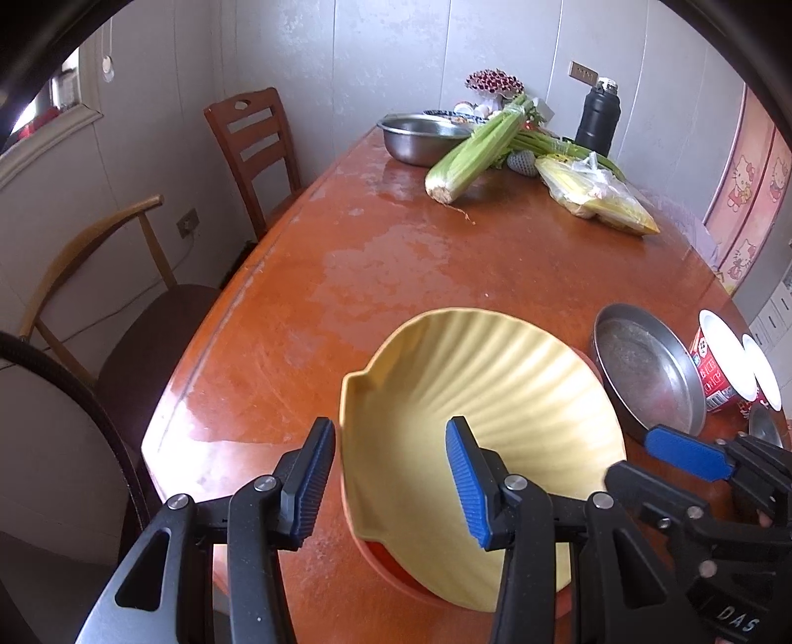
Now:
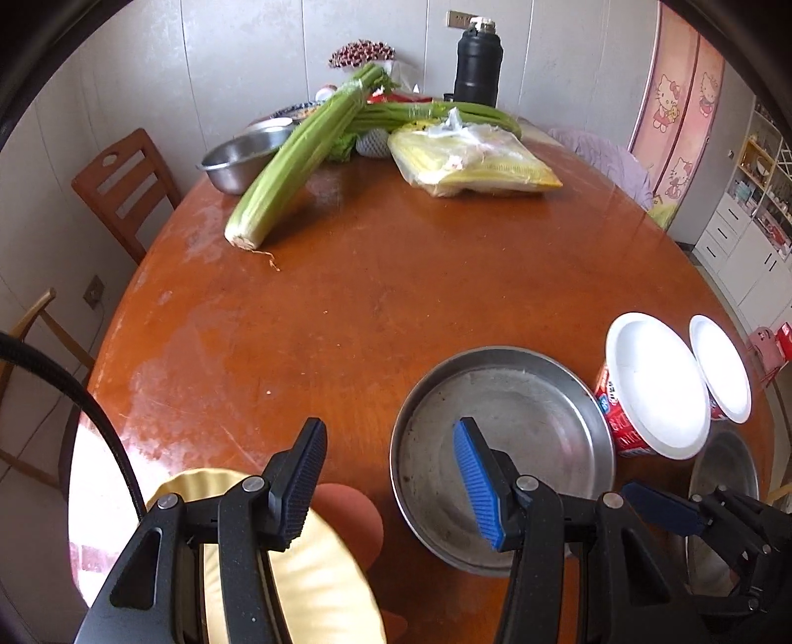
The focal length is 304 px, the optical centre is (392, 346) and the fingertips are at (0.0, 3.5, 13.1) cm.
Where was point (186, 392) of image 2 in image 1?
[401, 278]
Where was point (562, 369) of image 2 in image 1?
[671, 334]
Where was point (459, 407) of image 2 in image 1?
[614, 341]
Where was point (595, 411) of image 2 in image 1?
[690, 364]
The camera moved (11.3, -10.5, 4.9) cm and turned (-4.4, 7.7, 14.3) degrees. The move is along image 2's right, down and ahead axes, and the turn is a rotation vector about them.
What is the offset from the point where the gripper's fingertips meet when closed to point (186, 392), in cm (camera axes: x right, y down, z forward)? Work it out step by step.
Match in image 1: (401, 278)
Lens distortion: too large to triangulate
Depth: about 18.9 cm
Right of the camera: about -15.5 cm
Down from the camera: about 3.5 cm
From the fingertips = (right, down, depth) - fingertips = (-15.5, 3.5, 18.9) - (0.0, 3.5, 13.1) = (-15.5, 0.0, 5.8) cm
If I closed now, would that point be between the fingertips? no
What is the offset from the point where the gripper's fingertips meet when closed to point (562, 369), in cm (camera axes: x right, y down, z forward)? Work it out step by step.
Match in image 1: (671, 334)
Lens distortion: too large to triangulate
Depth: about 17.6 cm
Right of the camera: about 11.0 cm
Down from the camera: about 1.5 cm
From the fingertips = (right, down, depth) - fingertips = (11.0, 1.5, 17.6) - (0.0, 3.5, 13.1) = (11.0, -2.0, 4.5) cm
If I closed now, would that point be between the fingertips? no
